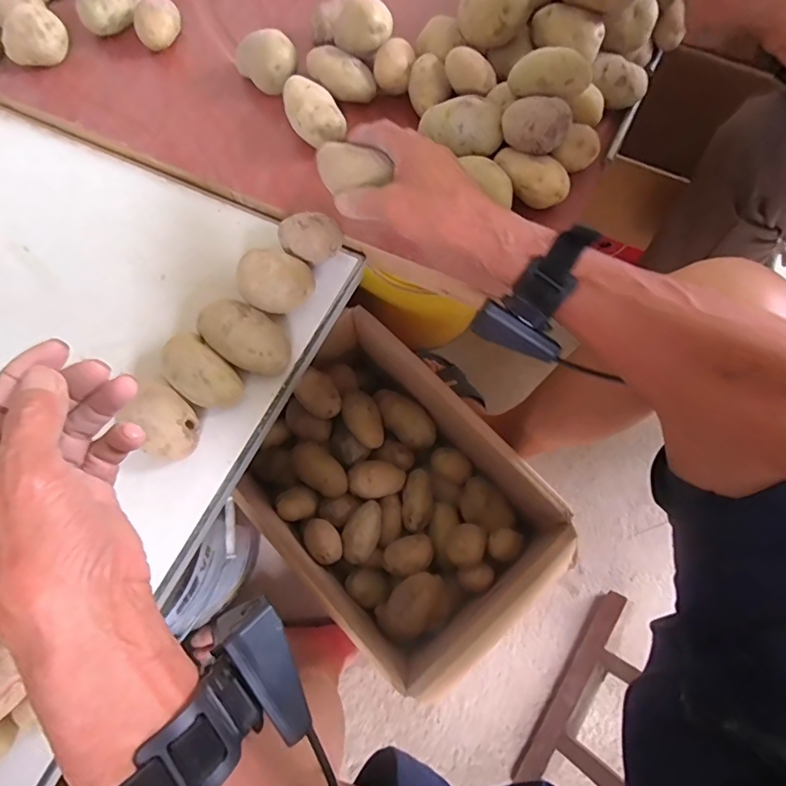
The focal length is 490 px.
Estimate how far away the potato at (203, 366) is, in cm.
45.4
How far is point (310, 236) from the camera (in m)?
0.464
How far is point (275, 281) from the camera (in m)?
0.445
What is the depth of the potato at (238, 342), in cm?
46.2
